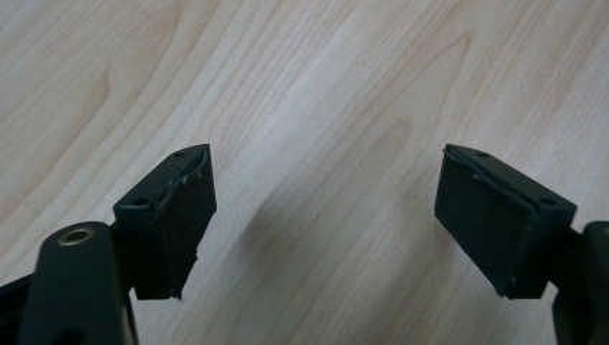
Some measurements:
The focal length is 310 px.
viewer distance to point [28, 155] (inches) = 5
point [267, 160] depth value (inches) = 5
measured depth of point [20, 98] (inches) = 6
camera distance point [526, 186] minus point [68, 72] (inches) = -3
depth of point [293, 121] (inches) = 5
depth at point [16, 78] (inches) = 6
